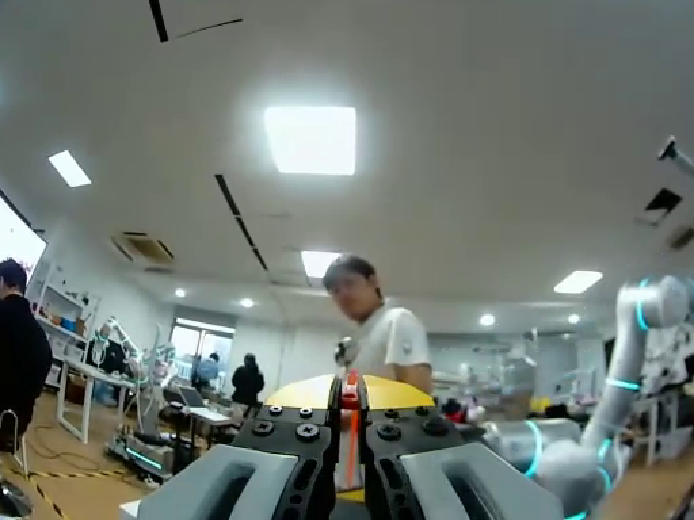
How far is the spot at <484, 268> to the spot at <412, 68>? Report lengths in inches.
102.5 in
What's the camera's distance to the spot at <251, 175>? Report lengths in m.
2.215 m
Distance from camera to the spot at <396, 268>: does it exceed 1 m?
Yes
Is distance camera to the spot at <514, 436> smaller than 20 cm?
No
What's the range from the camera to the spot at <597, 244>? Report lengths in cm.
252.6 cm
